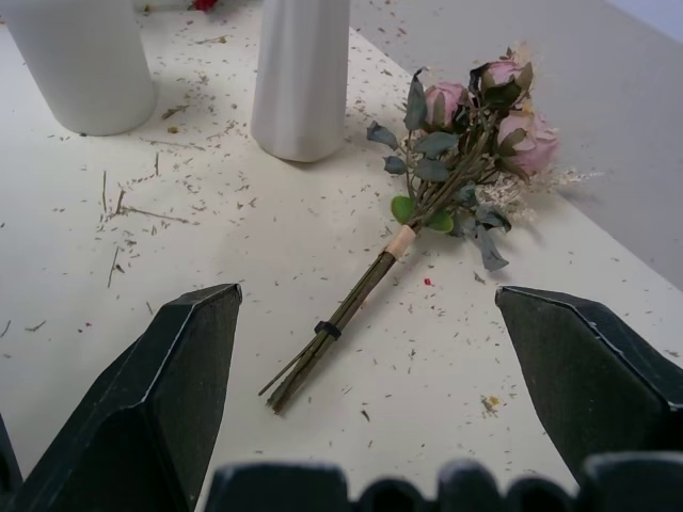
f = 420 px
Is the distance from the camera to the spot at <59, 189> greater than the distance to the spot at <633, 242>? True or false? False.
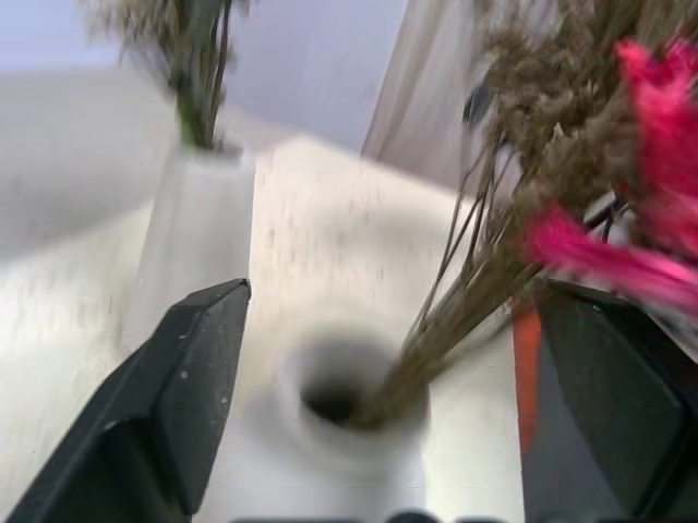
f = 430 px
Is the distance from the camera to the spot at <2, 179> greater than the distance to the spot at <52, 327>? True or false? True.
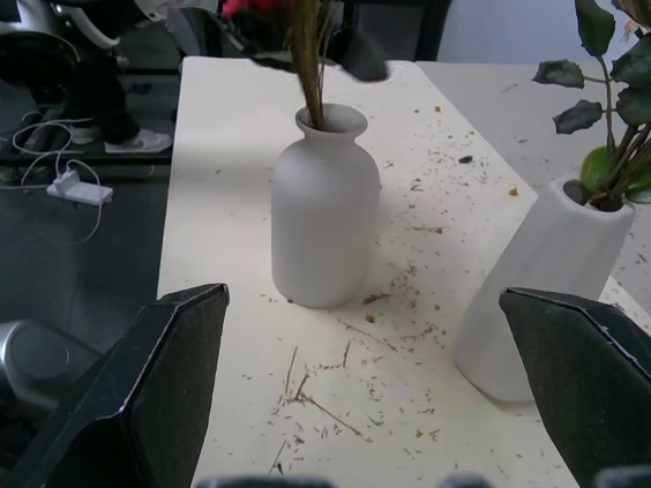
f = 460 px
Is the distance from the camera to the spot at <566, 324> greater than the distance to the spot at <568, 186>? True or false? False.
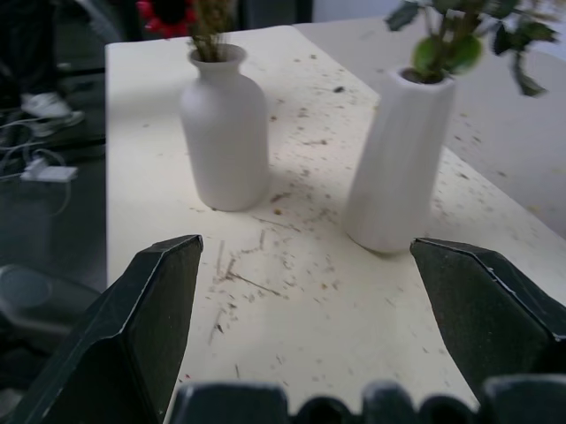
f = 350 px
Is the distance from the camera to the spot at <202, 102> greater than the distance to the spot at <325, 135>? True or false? False.
